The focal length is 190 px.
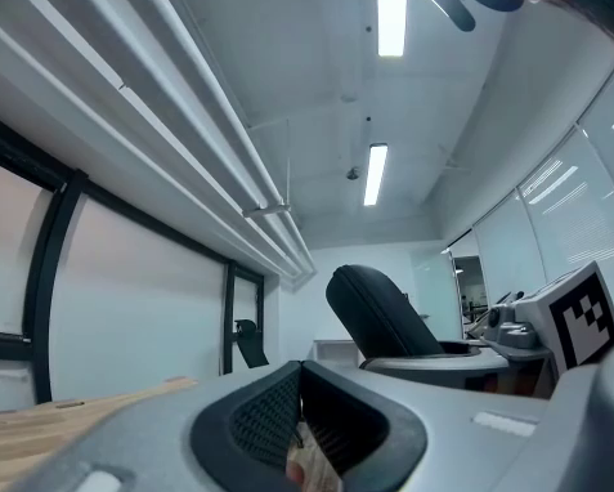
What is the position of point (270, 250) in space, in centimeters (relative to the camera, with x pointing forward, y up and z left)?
(249.6, -5.5, 46.9)

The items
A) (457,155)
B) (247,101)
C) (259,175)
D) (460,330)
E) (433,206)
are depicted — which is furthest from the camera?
(433,206)

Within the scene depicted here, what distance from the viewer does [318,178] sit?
3162mm

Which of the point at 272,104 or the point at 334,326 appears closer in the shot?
the point at 272,104

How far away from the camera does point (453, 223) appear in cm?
320.0

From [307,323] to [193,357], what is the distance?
2.327 m

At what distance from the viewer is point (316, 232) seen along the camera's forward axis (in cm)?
417.4

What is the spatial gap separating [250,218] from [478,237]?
11.192 ft

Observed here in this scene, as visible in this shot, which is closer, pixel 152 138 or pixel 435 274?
pixel 152 138

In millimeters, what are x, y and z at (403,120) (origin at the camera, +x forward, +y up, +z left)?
(2211, 1663, -1252)

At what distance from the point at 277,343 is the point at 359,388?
9.537ft

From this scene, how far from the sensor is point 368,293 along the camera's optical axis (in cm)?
14.7

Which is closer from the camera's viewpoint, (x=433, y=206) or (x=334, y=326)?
(x=334, y=326)

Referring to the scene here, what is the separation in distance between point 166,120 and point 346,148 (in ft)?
7.807

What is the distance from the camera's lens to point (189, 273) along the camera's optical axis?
5.122 ft

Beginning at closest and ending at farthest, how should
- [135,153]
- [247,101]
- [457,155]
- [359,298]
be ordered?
[359,298] → [135,153] → [247,101] → [457,155]

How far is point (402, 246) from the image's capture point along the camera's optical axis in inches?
148.45

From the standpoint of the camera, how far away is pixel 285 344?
285.1cm

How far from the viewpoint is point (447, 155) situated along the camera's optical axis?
8.803ft

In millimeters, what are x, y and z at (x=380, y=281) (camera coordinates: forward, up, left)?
(157, -29, -62)

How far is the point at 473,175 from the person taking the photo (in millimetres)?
2434

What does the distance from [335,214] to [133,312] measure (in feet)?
12.556

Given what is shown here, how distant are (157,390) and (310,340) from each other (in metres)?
3.004
